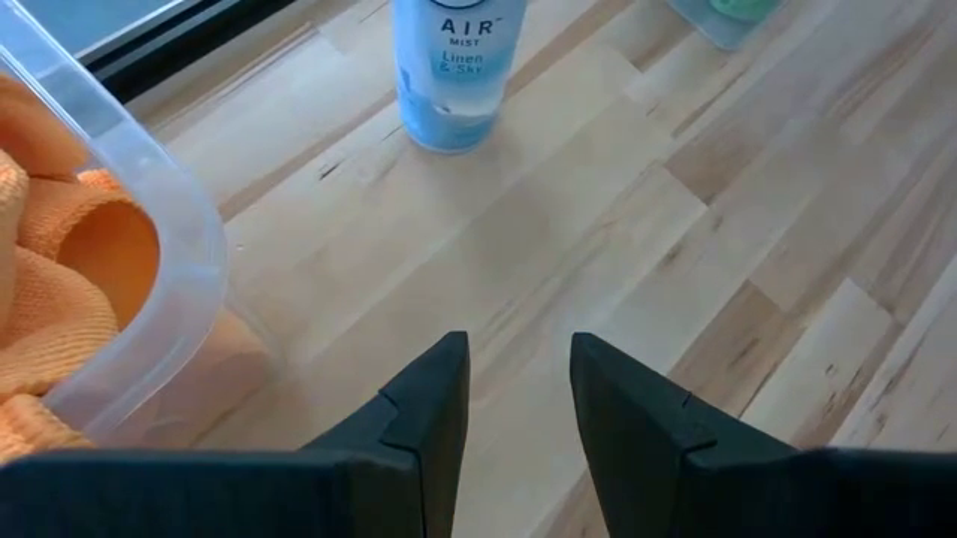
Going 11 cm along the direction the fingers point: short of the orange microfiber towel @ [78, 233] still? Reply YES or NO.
NO
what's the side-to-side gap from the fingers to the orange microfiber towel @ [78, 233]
left by 142 mm
